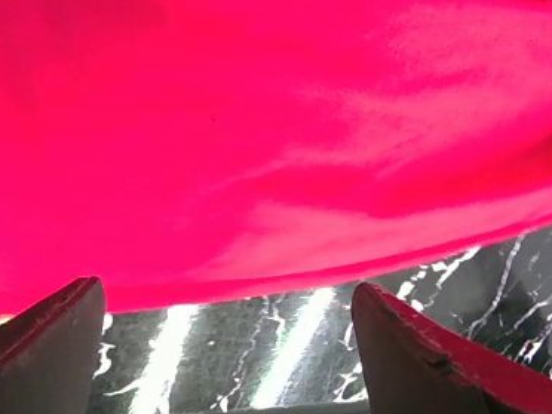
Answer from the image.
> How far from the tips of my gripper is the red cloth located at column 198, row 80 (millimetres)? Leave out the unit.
74
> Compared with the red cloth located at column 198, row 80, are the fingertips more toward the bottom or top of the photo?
bottom
